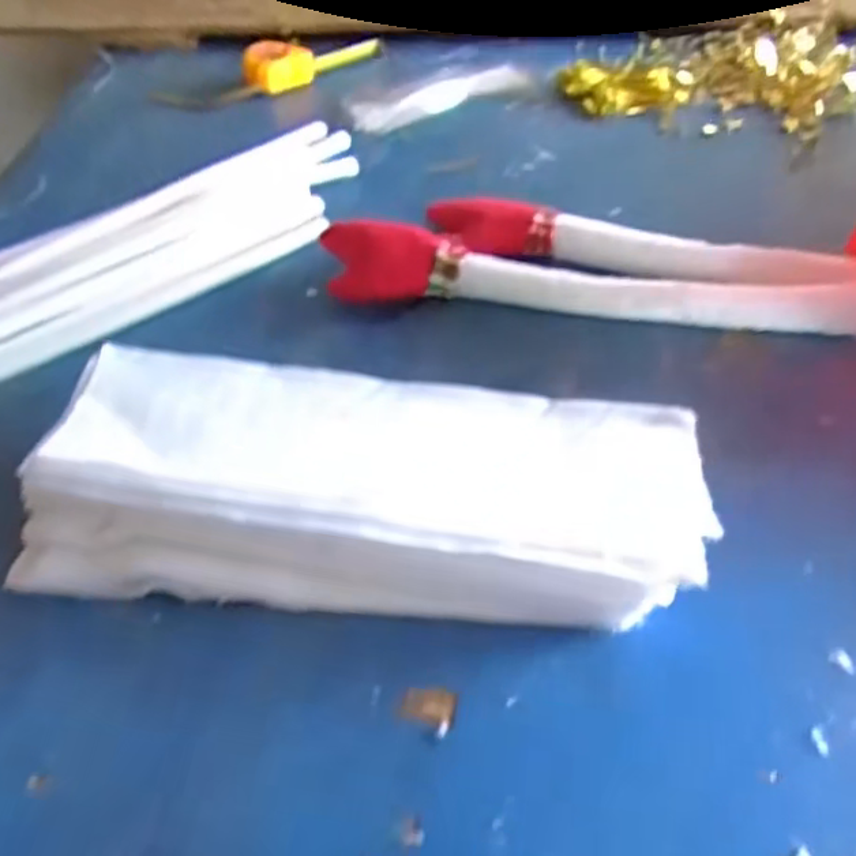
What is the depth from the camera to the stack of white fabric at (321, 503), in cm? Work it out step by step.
Edges: (26, 458), (724, 535)
Actual size parallel to the image plane ≈ 38.4 cm
Size in the image = sqrt((724 - 26)^2 + (535 - 458)^2) = 702 px
Focal length ≈ 780 px
Depth = focal length * actual size / size in the image = 780 * 38.4 / 702 = 42.7 cm
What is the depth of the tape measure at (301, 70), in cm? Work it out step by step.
Edges: (243, 53), (378, 52)
Actual size parallel to the image plane ≈ 14.5 cm
Size in the image = sqrt((378 - 243)^2 + (53 - 52)^2) = 135 px
Depth = focal length * actual size / size in the image = 780 * 14.5 / 135 = 83.8 cm
